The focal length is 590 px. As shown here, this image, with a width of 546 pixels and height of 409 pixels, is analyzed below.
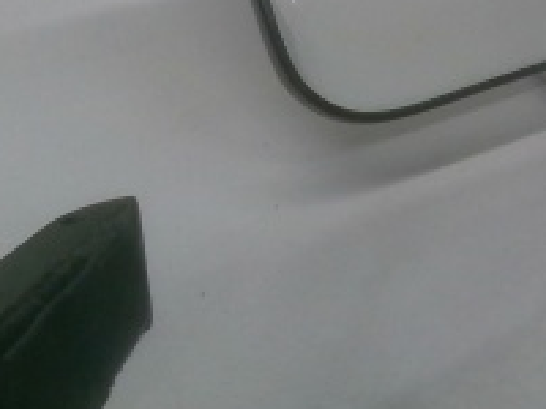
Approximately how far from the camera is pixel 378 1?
0.18 m

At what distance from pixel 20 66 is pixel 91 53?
2.9 centimetres

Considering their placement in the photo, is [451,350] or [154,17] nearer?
[451,350]

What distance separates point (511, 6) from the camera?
0.19 metres

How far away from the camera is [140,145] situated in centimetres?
23.1

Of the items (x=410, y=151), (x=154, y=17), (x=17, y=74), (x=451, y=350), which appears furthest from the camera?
(x=154, y=17)

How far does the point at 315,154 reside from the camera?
220mm

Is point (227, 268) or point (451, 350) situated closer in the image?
point (451, 350)

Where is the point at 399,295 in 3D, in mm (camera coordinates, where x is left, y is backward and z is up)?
(-38, -176, -27)

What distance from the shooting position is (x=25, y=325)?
0.226 ft

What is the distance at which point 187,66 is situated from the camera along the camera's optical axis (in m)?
0.26

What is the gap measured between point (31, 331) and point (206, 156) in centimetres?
15.8

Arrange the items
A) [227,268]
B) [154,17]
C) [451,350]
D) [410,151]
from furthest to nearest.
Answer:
[154,17] > [410,151] > [227,268] > [451,350]

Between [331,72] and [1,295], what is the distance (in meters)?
0.13

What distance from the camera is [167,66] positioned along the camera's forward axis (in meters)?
0.26

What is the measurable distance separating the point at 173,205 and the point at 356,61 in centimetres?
8.0

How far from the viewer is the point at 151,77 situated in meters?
0.26

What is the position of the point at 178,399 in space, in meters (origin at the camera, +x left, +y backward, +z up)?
(0.024, -0.163, -0.051)

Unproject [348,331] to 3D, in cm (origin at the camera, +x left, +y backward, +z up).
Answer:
(-2.2, -17.0, -3.6)

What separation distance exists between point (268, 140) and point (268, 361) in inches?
3.53

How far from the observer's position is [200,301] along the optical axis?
0.601 feet

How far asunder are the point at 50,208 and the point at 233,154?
6.4 centimetres

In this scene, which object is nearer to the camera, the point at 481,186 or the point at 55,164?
the point at 481,186
